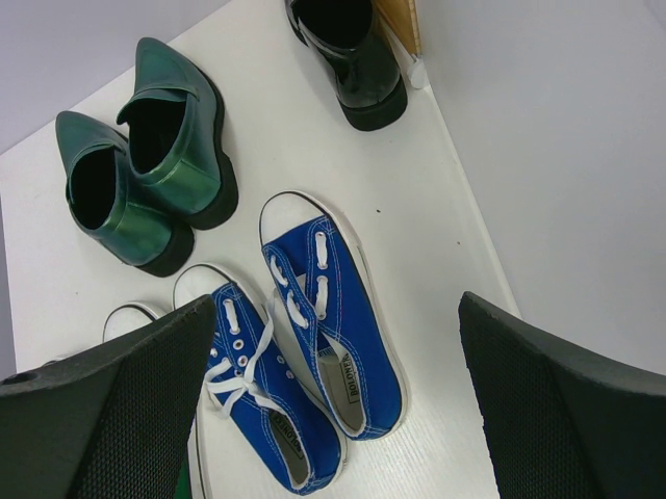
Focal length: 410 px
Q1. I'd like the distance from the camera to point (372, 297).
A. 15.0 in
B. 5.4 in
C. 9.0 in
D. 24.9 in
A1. A

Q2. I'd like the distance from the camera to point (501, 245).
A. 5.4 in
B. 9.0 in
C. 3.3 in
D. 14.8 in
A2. D

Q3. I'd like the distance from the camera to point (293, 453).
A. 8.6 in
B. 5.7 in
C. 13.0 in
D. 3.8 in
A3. C

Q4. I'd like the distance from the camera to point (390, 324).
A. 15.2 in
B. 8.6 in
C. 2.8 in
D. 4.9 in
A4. A

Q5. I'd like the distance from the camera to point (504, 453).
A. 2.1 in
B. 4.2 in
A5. B

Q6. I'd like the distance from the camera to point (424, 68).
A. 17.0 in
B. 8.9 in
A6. A

